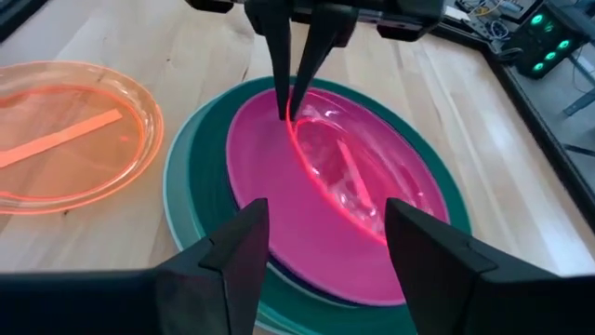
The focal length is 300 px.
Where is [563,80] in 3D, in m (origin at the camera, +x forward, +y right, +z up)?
(3.187, 2.840, 0.943)

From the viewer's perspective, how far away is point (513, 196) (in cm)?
38.8

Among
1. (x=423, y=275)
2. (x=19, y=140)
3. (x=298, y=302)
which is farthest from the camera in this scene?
(x=19, y=140)

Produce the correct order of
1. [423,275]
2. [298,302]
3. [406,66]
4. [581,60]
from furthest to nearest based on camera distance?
[581,60]
[406,66]
[298,302]
[423,275]

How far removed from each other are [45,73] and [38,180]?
4.59 inches

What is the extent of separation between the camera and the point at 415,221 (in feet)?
0.275

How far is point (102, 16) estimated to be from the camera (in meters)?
0.350

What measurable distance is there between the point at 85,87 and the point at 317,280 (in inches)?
10.87

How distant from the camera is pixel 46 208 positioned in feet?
0.696

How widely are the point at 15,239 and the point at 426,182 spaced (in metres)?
0.309

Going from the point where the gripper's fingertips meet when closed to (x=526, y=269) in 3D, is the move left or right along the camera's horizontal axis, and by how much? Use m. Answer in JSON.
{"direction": "right", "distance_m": 0.035}

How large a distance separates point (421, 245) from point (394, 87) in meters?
0.415

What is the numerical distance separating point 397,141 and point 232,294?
9.46 inches

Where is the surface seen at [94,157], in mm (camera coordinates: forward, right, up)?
(246, -166, 9)

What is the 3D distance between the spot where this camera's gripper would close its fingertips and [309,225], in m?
0.085

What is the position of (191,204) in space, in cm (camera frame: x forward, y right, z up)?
(20.5, -7.1, -2.4)

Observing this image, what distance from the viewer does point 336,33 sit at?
0.192m

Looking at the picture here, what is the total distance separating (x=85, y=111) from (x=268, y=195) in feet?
0.650

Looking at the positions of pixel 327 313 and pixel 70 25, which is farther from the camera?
pixel 70 25

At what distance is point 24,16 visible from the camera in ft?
1.028

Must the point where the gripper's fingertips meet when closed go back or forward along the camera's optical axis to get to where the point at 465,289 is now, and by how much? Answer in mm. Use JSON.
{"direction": "back", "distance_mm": 47}

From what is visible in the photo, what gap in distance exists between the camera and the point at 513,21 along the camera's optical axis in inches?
132.42

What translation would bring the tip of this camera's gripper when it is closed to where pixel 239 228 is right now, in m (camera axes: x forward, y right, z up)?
(-0.029, -0.026, 0.003)

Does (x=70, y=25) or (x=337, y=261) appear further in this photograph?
(x=70, y=25)

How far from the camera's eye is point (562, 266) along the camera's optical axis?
0.340 meters

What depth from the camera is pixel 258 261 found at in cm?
8.7

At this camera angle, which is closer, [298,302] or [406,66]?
[298,302]
